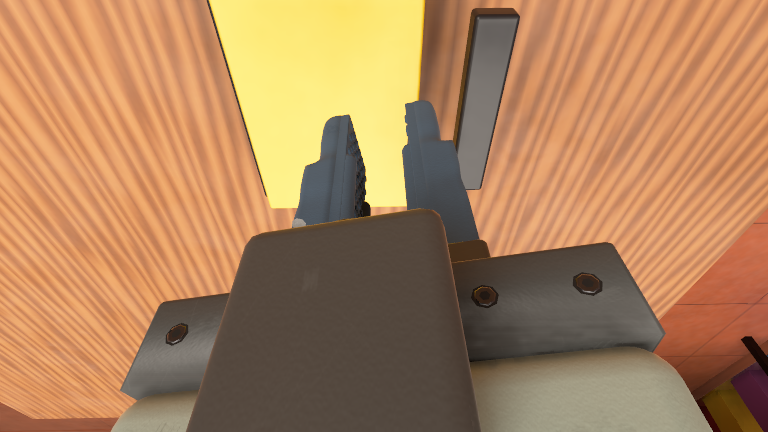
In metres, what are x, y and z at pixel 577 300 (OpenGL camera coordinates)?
(0.033, -0.014, -0.065)

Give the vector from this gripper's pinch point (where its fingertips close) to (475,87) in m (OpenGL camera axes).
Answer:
(0.045, 0.031, -0.031)

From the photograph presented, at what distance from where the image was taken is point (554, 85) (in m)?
0.257

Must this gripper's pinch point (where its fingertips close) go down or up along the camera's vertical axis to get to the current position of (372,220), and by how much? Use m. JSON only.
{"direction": "down", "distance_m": 0.033}

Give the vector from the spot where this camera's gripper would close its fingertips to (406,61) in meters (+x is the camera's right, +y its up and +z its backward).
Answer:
(0.012, 0.047, -0.039)

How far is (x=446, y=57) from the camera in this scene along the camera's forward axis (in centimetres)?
24.3

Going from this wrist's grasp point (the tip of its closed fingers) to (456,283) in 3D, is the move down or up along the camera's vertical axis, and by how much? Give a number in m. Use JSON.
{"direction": "down", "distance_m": 0.045}

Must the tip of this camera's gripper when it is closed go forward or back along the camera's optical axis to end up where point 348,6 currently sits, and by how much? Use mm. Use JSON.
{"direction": "forward", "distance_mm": 21}

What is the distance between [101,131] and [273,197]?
0.142 meters

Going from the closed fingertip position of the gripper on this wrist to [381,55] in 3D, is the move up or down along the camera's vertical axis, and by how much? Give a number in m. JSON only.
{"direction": "up", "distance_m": 0.050}

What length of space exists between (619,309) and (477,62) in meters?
0.144

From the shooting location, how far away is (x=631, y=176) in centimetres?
31.4

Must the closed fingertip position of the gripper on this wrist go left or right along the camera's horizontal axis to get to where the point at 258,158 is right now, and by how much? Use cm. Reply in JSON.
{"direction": "left", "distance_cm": 7.8}

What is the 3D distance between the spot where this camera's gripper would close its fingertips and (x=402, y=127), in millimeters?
70

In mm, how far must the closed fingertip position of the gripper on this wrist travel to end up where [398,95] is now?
63

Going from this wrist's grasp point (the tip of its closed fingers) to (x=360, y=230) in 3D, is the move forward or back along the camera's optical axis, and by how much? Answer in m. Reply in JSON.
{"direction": "back", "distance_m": 0.099}

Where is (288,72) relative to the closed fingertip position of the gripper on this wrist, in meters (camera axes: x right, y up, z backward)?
(-0.050, 0.043, -0.042)

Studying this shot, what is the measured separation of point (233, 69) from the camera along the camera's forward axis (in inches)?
7.70

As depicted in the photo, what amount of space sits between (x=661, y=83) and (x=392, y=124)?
0.191 m

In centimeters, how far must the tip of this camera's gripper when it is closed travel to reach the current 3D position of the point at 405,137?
7.4
